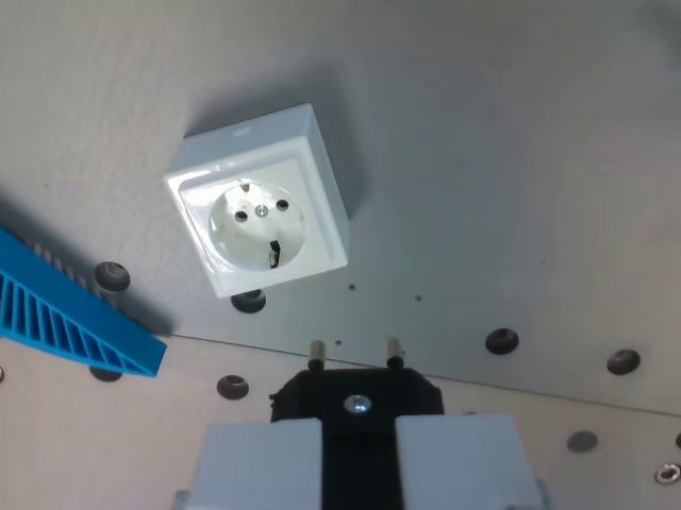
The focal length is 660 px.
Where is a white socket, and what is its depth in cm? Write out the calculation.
Location: (253, 188)
Edge pixels: (235, 125), (279, 282)
Size in the image = sqrt((279 - 235)^2 + (282 - 125)^2) = 163 px
Real size ≈ 7.1 cm
Depth = focal length * real size / size in the image = 660 * 7.1 / 163 = 28.7 cm
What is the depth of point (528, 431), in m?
0.39
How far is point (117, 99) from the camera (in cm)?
28.9
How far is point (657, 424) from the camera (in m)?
0.38
